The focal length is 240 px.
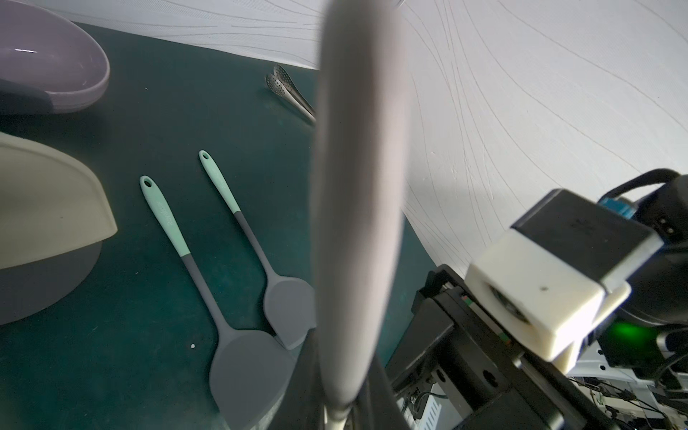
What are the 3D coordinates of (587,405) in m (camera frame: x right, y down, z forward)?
(0.129, 0.096, 0.125)

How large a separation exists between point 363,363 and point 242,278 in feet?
1.09

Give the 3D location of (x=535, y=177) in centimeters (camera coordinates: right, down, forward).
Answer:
(47.3, -6.7, 58.1)

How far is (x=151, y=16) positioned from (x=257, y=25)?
7.74 inches

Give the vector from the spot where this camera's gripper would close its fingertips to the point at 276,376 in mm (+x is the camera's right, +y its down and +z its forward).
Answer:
(-80, 148, 208)

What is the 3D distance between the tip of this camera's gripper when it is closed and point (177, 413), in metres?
0.28

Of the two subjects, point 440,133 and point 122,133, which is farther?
point 440,133

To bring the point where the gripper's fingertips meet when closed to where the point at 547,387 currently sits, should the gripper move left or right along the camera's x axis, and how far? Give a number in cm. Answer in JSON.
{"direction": "right", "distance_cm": 11.3}

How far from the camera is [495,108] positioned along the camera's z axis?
59.5 centimetres

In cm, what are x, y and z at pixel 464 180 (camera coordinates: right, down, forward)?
(34.8, -7.2, 67.4)

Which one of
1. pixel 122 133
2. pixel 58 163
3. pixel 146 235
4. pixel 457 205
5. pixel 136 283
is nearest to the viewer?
pixel 58 163

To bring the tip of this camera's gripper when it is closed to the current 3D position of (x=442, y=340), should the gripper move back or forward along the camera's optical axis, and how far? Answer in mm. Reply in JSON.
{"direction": "forward", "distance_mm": 60}

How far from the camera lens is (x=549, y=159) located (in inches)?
22.02

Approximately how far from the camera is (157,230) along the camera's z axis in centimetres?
31.0

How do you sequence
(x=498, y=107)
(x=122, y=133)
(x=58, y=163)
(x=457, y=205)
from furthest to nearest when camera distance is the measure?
(x=457, y=205) > (x=498, y=107) > (x=122, y=133) > (x=58, y=163)

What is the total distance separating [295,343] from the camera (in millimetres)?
335

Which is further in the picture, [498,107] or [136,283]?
[498,107]

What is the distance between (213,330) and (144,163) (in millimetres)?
232

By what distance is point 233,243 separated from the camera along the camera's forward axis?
14.49 inches

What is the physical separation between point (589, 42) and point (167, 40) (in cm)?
81.7

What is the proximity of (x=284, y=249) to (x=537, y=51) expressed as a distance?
66.6cm

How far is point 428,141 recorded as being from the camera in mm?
704

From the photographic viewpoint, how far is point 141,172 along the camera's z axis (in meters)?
0.32

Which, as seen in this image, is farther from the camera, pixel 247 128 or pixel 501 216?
pixel 501 216

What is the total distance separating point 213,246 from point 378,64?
360mm

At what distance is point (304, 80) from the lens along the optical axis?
688 millimetres

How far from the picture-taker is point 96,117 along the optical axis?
1.038 feet
